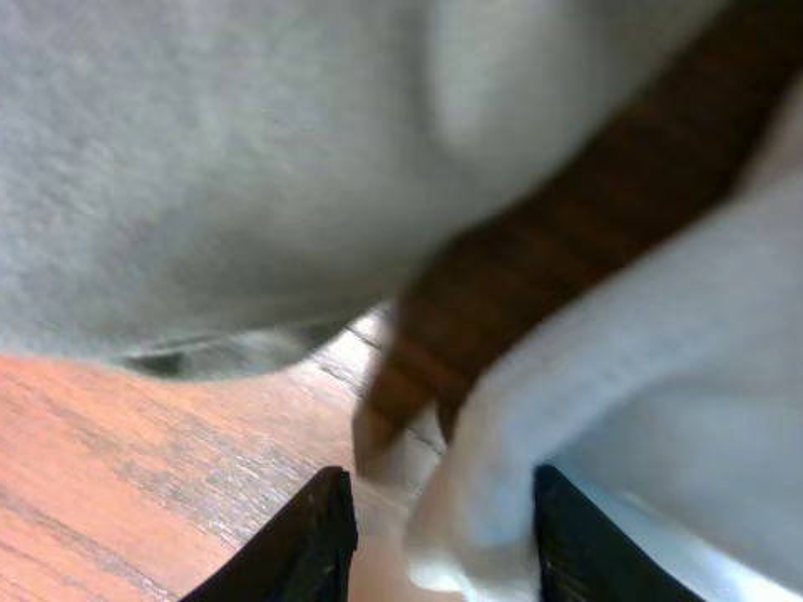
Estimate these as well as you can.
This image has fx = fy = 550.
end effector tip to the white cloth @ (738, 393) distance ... 5.2 centimeters
